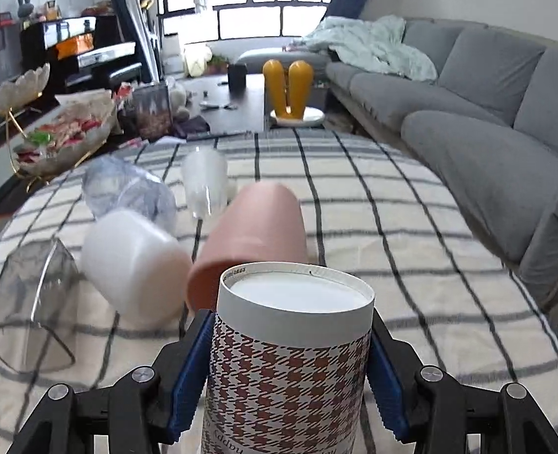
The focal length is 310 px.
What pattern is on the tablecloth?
It has a checked pattern of dark lines on a pale background.
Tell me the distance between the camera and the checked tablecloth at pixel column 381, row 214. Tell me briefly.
Estimated at 0.298 metres.
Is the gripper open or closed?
The gripper is partly open, with its jaws on either side of a patterned cup.
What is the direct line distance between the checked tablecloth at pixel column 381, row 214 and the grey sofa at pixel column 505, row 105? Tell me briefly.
Roughly 1.357 metres.
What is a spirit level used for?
It is used to check whether a surface is perfectly horizontal or vertical.
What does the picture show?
A gripper holds a patterned cup above a cloth-covered table with several other cups on it, in a living room with a grey sofa.
